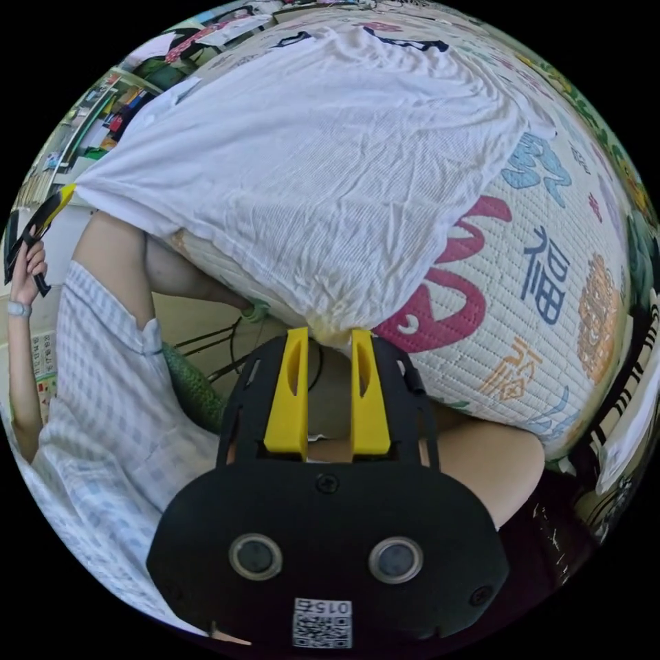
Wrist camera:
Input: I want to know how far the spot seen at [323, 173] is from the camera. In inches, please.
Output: Along the camera's viewing axis, the spot seen at [323, 173] is 5.1 in out.
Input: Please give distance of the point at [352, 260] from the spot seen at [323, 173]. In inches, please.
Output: Measured in 3D, the distance from the point at [352, 260] to the spot seen at [323, 173] is 3.3 in.
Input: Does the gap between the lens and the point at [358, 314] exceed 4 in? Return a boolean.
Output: True
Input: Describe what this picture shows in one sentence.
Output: A fisheye wrist-camera view of a black gripper with yellow fingers at a white garment spread over a patterned quilted bed, with a seated person in a checked outfit holding another yellow-tipped gripper on the left.
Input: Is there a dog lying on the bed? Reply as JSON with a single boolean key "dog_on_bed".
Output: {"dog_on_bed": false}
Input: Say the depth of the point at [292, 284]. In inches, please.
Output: The distance from the camera to the point at [292, 284] is 6.3 in.
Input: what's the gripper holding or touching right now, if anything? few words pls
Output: edge of a white garment
